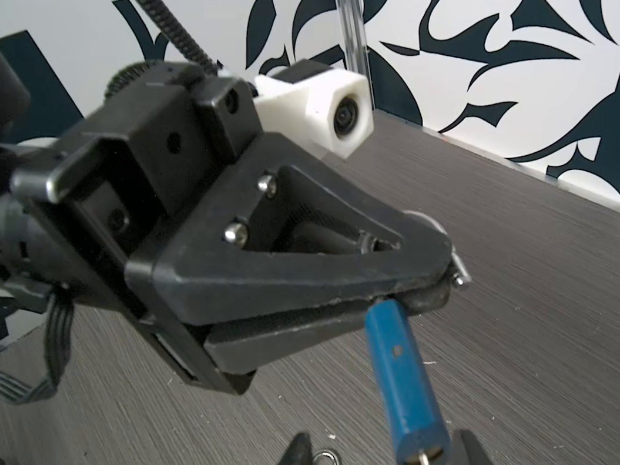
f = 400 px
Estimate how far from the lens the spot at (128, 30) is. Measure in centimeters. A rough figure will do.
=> ~59 centimeters
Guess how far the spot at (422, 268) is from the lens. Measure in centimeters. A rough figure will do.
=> ~11 centimeters
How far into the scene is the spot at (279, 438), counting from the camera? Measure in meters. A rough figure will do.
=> ~0.41 meters
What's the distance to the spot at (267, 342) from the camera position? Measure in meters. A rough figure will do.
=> ~0.13 meters
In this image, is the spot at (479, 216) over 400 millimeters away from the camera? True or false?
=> true
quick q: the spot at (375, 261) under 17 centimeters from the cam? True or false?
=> true
